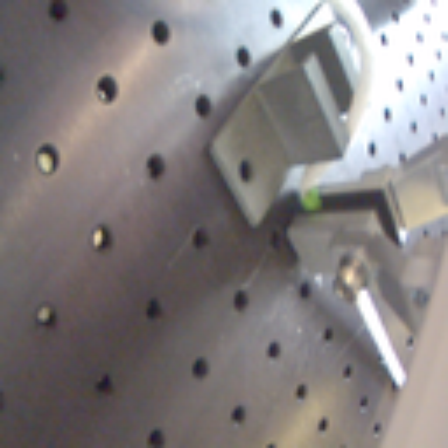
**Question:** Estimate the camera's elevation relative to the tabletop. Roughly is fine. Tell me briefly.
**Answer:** The lens's height over the tabletop is 109 mm.

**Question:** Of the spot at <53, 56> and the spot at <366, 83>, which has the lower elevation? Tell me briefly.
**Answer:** Of the spot at <53, 56> and the spot at <366, 83>, the spot at <53, 56> is lower.

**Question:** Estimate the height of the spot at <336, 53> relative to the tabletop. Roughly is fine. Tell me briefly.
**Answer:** Measured up from the tabletop, the spot at <336, 53> is at 28 mm.

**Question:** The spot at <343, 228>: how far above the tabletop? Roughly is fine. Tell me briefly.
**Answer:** The spot at <343, 228> is 37 mm above the tabletop.

